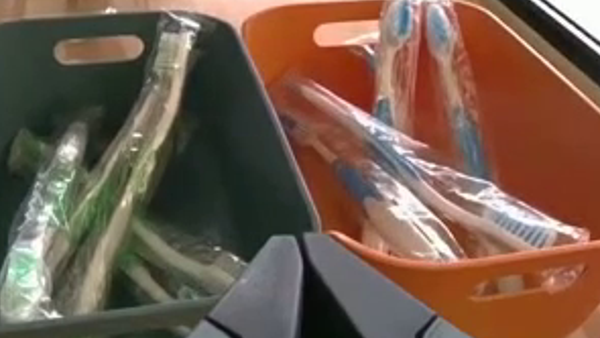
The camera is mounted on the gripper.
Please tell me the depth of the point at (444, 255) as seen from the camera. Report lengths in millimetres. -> 239
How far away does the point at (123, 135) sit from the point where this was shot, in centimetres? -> 31.2
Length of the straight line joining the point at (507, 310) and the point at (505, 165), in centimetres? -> 11.8
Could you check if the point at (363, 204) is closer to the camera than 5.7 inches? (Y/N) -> N
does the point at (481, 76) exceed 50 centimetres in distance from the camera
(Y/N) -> N
